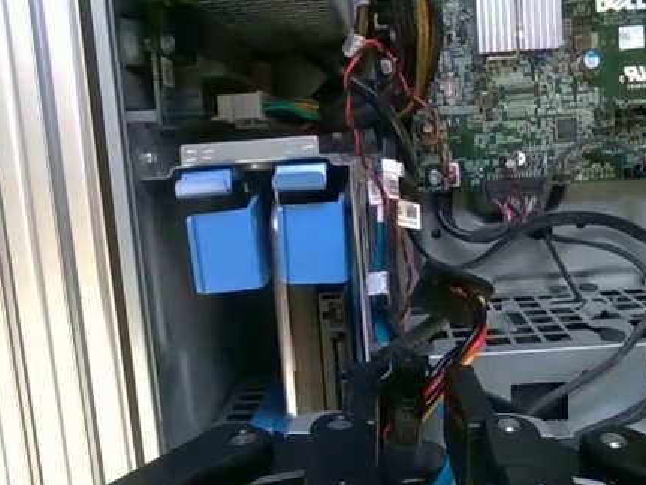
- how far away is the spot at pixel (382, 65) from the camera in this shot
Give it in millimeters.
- ~249 millimetres
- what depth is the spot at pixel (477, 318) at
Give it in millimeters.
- ~185 millimetres
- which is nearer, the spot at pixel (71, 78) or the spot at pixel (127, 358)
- The spot at pixel (127, 358)
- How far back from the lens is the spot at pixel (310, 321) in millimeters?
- ~200 millimetres
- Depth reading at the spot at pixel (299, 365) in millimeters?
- ~204 millimetres
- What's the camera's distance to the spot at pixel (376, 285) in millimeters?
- ~243 millimetres
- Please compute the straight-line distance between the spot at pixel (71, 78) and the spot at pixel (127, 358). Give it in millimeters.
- ~226 millimetres
